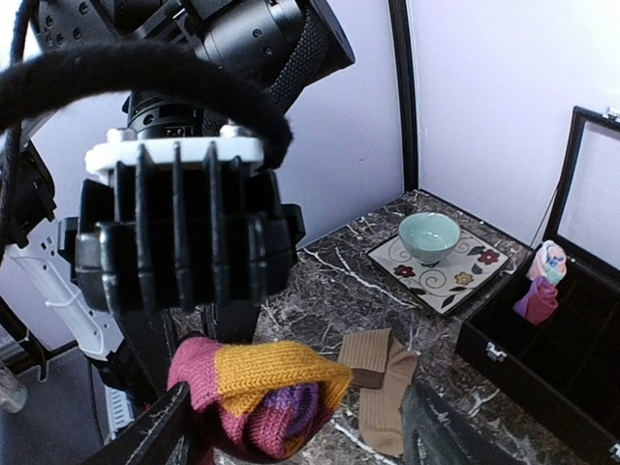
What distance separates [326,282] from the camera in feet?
2.040

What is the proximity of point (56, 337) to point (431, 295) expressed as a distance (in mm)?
765

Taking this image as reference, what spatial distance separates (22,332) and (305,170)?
0.704 metres

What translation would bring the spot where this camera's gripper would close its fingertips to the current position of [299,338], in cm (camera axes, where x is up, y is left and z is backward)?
(-12.1, 0.2, -43.3)

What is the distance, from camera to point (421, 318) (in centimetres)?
51.1

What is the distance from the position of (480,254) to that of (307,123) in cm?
43.3

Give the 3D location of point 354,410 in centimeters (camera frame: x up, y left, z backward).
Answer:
(-24.3, -7.3, -40.8)

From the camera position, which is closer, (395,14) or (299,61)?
(299,61)

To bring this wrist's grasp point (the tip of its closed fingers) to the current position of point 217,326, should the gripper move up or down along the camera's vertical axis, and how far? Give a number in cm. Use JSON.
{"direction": "up", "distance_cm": 1.8}

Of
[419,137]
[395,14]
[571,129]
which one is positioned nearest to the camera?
[571,129]

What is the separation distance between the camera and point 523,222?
0.587 m

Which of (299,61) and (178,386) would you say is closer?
(178,386)

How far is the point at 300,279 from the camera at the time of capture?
0.641 m

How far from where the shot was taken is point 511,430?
32.2 centimetres

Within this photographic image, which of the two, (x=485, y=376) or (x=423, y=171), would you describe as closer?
(x=485, y=376)

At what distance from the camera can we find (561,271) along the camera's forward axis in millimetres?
411

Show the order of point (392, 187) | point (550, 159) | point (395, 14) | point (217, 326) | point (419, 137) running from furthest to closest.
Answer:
point (392, 187) > point (419, 137) > point (395, 14) > point (550, 159) > point (217, 326)

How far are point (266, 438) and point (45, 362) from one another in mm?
743

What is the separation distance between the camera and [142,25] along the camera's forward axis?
0.122 metres

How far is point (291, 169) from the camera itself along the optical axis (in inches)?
26.84

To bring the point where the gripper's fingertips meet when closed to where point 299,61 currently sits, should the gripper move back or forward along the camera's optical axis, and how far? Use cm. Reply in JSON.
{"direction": "forward", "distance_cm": 2.8}

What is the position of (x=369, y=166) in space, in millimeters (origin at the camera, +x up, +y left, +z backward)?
(162, -167, -785)

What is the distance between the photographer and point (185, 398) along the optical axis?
0.261ft

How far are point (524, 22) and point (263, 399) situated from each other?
63.7 centimetres

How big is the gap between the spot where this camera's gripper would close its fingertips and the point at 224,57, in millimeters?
135

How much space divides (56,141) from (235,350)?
54.7cm

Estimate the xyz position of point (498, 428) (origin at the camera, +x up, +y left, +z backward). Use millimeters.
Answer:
(-257, -260, -331)
